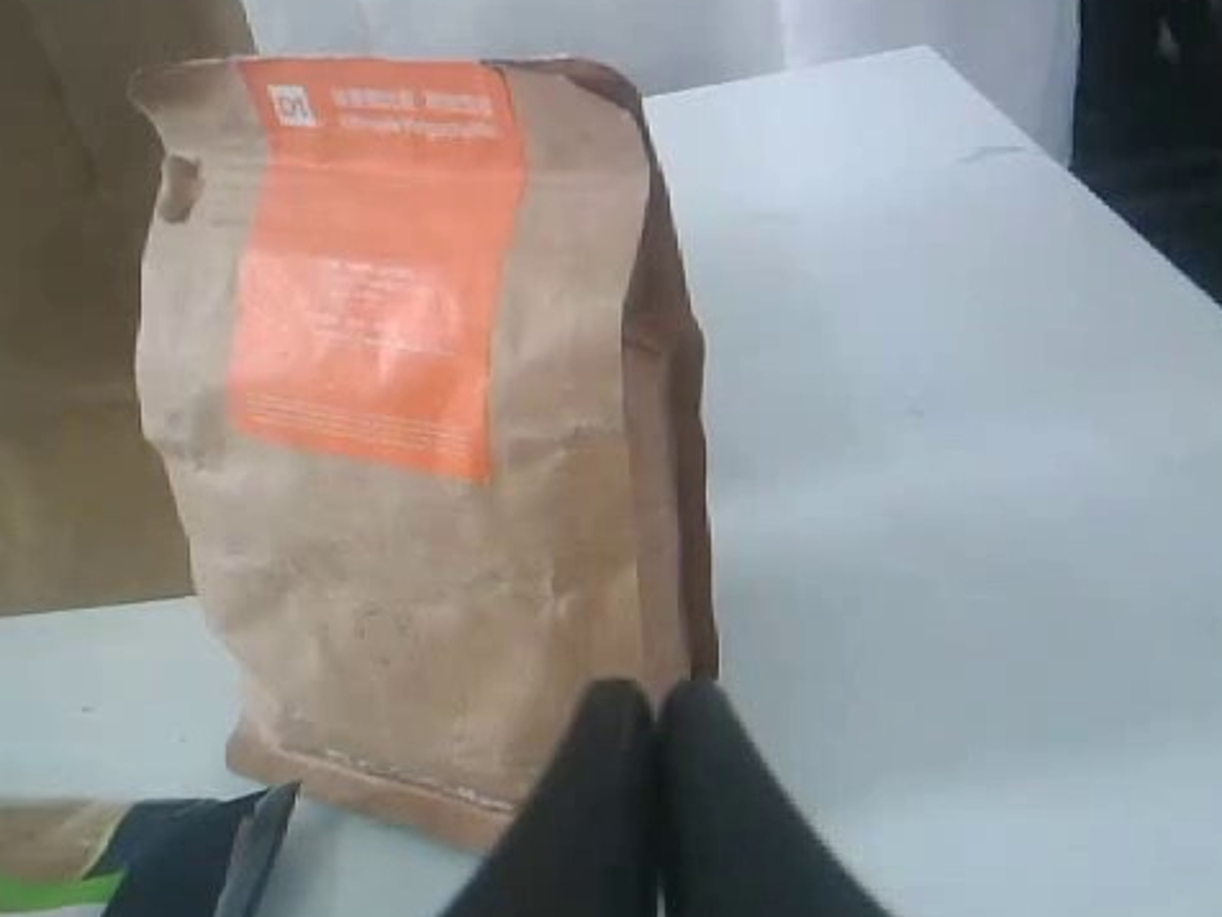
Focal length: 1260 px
In reality, the bag @ (422, 355) is 0.133 metres wide.
The bag @ (422, 355) appears at a camera distance of 0.266 metres.
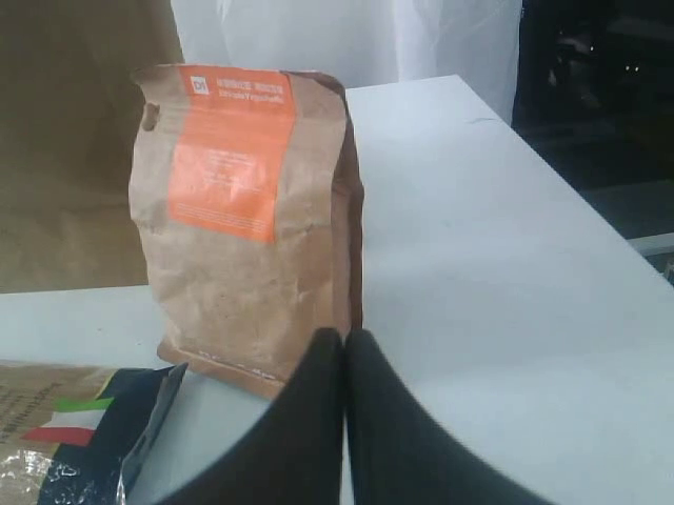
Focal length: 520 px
In reality, the brown pouch @ (246, 188) is 0.134 metres wide.
The brown pouch @ (246, 188) appears at a camera distance of 0.265 metres.
